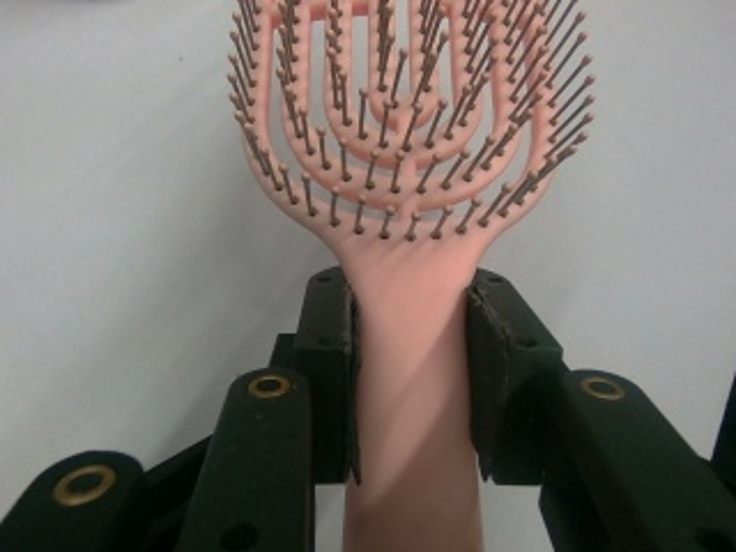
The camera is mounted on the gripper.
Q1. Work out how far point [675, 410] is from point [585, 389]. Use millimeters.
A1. 106

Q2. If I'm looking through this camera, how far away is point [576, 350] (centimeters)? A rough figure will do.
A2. 16

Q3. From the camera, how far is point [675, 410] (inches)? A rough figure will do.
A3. 6

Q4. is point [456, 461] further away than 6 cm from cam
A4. yes

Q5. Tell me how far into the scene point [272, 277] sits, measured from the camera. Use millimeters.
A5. 162

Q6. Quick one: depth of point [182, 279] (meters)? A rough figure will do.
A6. 0.16

